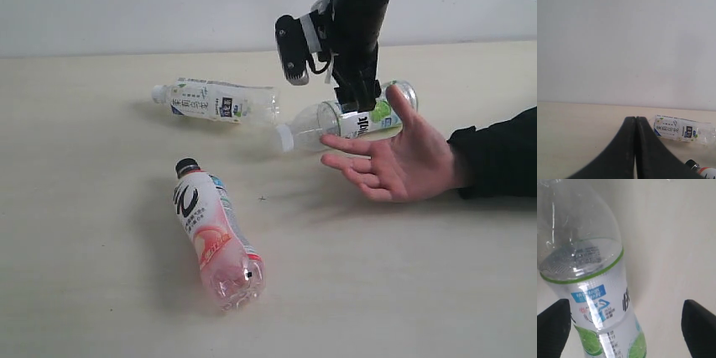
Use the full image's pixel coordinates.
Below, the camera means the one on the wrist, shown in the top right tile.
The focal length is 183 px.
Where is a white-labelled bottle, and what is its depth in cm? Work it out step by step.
Position in the image: (684, 131)
Edges: (683, 141), (686, 119)
Apparent span = sqrt((686 - 683)^2 + (141 - 119)^2) = 22 px
Real span: about 6.0 cm
Depth = focal length * real span / apparent span = 183 * 6.0 / 22 = 49.9 cm
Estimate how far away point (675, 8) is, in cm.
62.9
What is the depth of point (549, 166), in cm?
39.1
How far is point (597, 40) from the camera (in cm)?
63.5
